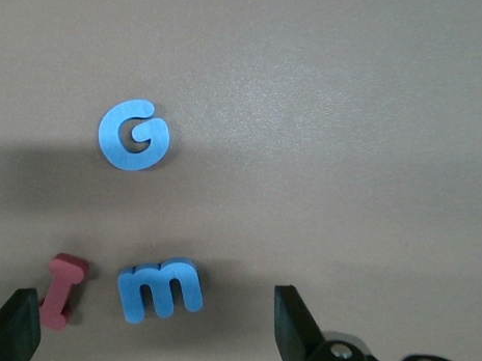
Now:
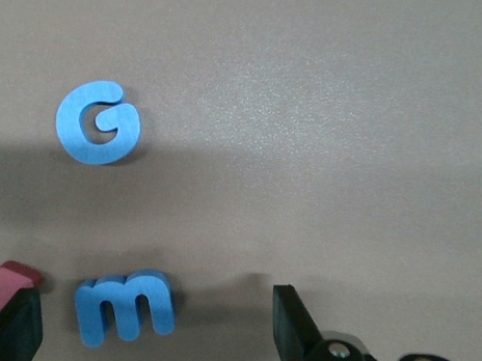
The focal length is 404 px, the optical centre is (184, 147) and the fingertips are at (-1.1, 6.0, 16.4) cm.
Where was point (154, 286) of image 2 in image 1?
[185, 271]
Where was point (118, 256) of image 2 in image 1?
[153, 246]
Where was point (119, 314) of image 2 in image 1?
[156, 296]
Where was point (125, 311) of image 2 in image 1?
[161, 293]
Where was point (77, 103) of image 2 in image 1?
[116, 119]
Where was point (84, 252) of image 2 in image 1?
[123, 243]
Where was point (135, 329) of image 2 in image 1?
[170, 307]
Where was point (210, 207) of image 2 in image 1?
[229, 204]
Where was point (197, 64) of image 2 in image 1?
[216, 82]
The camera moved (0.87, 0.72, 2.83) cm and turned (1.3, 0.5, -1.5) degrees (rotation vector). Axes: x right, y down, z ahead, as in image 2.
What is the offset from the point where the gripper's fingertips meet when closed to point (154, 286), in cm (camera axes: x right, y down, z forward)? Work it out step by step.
Same point in image 1: (185, 271)
Lens distortion: small
Corrected for the turn = (185, 271) rotated by (-1.3, -0.5, 1.5) degrees = (178, 281)
Shift in x = 178 − 154 = 24 px
Pixels from centre = 178 − 184 = -6 px
Depth = (focal length × move right − pixels from centre × move ahead) ÷ shift = (404 × 0.87 − (-6) × 2.83) ÷ 24 = (351.48 − (-16.98)) ÷ 24 = 368.46 ÷ 24 = 15.4 cm
Right of the camera = (x − centre x) × depth ÷ focal length = (154 − 184) × 15.4 ÷ 404 = -1.1 cm
Down from the camera = (y − centre y) × depth ÷ focal length = (286 − 147) × 15.4 ÷ 404 = 5.3 cm
From the fingertips = (right, down, depth) − fingertips = (-1.1, 5.3, 15.4) − (-1.1, 6.0, 16.4) = (0.0, -0.7, -1.0) cm
Between the fingers? yes
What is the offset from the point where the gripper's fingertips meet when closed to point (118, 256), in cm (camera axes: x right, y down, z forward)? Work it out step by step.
Same point in image 1: (153, 246)
Lens distortion: small
Corrected for the turn = (153, 246) rotated by (-1.3, -0.5, 1.5) degrees = (147, 255)
Shift in x = 147 − 118 = 29 px
Pixels from centre = 147 − 184 = -37 px
Depth = (focal length × move right − pixels from centre × move ahead) ÷ shift = (404 × 0.87 − (-37) × 2.83) ÷ 29 = (351.48 − (-104.71)) ÷ 29 = 456.19 ÷ 29 = 15.7 cm
Right of the camera = (x − centre x) × depth ÷ focal length = (118 − 184) × 15.7 ÷ 404 = -2.6 cm
Down from the camera = (y − centre y) × depth ÷ focal length = (256 − 147) × 15.7 ÷ 404 = 4.2 cm
From the fingertips = (right, down, depth) − fingertips = (-2.6, 4.2, 15.7) − (-1.1, 6.0, 16.4) = (-1.5, -1.8, -0.7) cm
Between the fingers? no
